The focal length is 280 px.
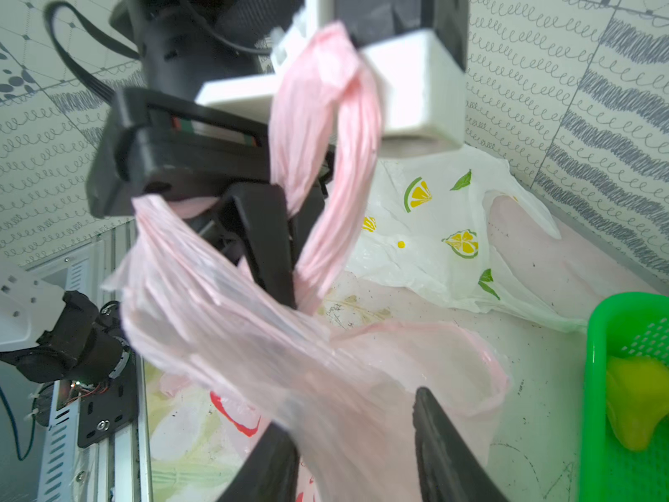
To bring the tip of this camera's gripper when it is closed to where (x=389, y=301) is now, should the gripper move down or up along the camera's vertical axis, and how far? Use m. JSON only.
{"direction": "down", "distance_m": 0.025}

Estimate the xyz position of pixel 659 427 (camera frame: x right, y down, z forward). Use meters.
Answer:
(0.365, 0.185, 0.292)

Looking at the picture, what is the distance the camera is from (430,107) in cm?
6.3

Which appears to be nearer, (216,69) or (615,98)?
(216,69)

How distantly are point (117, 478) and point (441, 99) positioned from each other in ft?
1.72

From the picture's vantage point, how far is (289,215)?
0.12 m

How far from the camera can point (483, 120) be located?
567 millimetres

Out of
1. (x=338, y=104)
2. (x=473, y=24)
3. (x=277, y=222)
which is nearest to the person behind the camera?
(x=338, y=104)

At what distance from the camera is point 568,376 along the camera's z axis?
33.9cm

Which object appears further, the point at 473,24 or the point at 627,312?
the point at 473,24

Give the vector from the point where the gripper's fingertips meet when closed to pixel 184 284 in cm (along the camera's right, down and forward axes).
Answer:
(-5.0, -4.0, -1.1)

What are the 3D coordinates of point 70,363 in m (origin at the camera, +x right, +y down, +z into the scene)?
(-0.326, 0.130, 0.375)

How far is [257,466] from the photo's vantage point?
6.7 cm

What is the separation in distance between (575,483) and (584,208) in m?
0.38

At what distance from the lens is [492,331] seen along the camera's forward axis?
1.272ft

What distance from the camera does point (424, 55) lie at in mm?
60

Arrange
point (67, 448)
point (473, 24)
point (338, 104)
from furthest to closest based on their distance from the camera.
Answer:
point (473, 24) > point (67, 448) > point (338, 104)

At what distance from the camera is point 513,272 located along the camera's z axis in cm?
42.8

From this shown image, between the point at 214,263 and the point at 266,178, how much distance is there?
4.0 centimetres

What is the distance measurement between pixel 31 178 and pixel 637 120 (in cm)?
95.1

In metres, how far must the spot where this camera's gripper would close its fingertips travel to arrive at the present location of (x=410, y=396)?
0.02

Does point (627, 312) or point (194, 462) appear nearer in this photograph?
point (627, 312)

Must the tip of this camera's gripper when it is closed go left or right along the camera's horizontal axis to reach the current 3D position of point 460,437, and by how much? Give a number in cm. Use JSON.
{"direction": "right", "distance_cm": 2.5}

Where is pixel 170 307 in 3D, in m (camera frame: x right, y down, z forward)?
(-0.045, 0.015, 0.082)

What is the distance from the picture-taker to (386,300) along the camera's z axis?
44.3 cm

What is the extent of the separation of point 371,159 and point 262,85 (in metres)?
0.05

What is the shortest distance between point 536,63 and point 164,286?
58.5 centimetres
